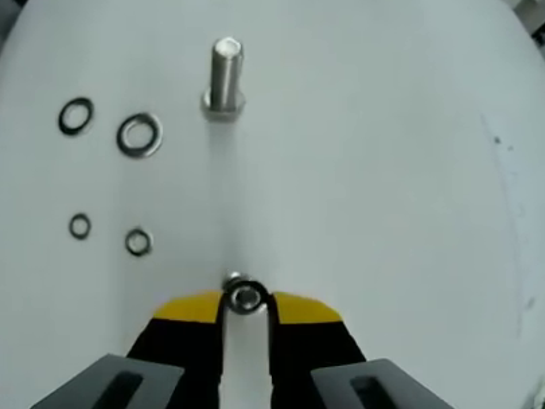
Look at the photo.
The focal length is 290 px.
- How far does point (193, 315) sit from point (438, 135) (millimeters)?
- roughly 275 mm
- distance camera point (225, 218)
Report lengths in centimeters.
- It's roughly 19.0 cm from the lens.
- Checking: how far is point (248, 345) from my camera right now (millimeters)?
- Roughly 175 mm from the viewpoint.
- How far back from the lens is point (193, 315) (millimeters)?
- Looks like 85 mm.
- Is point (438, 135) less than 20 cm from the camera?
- No.
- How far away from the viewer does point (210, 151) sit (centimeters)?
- It's 19.8 cm away.
